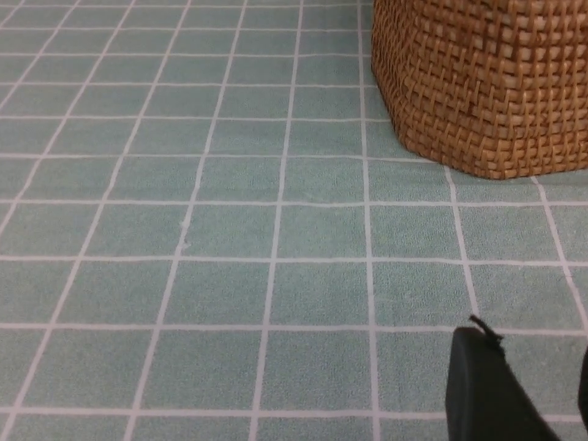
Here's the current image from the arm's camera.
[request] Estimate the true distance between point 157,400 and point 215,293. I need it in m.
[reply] 0.059m
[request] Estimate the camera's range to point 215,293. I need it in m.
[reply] 0.276m
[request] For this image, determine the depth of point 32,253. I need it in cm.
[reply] 30.2cm
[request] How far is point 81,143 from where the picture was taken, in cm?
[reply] 37.1cm
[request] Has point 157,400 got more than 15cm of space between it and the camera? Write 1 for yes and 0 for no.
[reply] 1
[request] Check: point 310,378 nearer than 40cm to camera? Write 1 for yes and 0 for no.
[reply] 1
